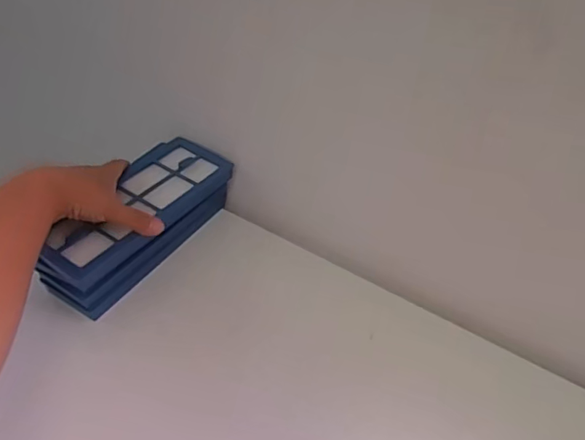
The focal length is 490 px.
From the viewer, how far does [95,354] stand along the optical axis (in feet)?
1.594

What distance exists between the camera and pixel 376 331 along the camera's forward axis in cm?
49.8

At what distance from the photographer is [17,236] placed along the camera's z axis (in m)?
0.357

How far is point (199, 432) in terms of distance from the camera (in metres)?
0.485

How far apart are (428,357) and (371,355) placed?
0.055m

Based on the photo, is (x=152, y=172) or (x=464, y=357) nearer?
(x=464, y=357)

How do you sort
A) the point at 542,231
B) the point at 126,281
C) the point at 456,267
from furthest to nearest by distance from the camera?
the point at 126,281
the point at 456,267
the point at 542,231

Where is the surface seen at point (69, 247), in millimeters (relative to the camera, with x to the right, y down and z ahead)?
(-207, 25, 466)

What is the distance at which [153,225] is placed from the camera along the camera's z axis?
47.0 cm

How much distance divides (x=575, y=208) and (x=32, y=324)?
471 mm

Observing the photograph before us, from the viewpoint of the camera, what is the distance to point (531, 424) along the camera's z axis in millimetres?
427

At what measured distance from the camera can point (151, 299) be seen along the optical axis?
20.60 inches

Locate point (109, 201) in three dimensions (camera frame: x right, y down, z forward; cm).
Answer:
(-16.0, -1.7, 43.6)

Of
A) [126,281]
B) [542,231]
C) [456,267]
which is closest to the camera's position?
[542,231]

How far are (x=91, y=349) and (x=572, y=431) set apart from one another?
446 millimetres

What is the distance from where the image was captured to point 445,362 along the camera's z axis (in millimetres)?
466

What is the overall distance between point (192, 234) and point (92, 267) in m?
0.136

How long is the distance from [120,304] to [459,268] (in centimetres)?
34.0

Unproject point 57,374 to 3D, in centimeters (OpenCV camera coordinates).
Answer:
(-21.3, 14.0, 46.2)

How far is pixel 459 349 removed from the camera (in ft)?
1.525

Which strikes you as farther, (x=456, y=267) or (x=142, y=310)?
(x=142, y=310)

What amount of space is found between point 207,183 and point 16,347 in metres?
0.234
